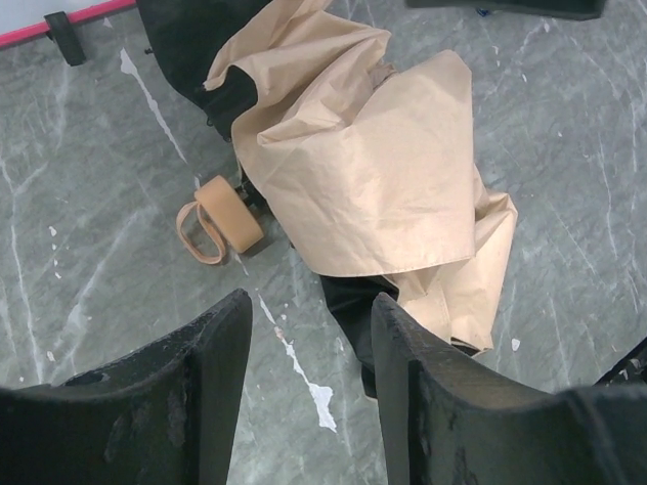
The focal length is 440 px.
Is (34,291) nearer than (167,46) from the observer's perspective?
No

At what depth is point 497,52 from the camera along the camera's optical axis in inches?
17.27

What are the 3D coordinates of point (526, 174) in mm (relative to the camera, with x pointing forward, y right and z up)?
(418, 194, 65)

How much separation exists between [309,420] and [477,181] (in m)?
0.207

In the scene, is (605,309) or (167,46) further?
(605,309)

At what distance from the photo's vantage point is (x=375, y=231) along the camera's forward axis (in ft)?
0.653

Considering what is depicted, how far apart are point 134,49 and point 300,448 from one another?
32.3cm

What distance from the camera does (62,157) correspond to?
0.310 m

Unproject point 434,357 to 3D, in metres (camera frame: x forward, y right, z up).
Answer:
(0.089, 0.023, -0.023)

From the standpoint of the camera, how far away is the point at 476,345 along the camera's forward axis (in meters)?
0.318

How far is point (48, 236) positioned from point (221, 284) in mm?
119

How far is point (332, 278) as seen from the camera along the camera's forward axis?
0.310 m

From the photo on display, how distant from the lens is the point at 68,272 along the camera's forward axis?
29.7 centimetres

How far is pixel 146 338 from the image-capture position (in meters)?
0.302

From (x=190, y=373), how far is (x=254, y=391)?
245 millimetres

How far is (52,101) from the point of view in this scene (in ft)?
1.036

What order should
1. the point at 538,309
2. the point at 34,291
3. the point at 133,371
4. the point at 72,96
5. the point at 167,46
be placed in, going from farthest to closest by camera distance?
1. the point at 538,309
2. the point at 72,96
3. the point at 34,291
4. the point at 167,46
5. the point at 133,371

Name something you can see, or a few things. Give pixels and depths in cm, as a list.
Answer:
- umbrella [378, 172]: 19.9 cm
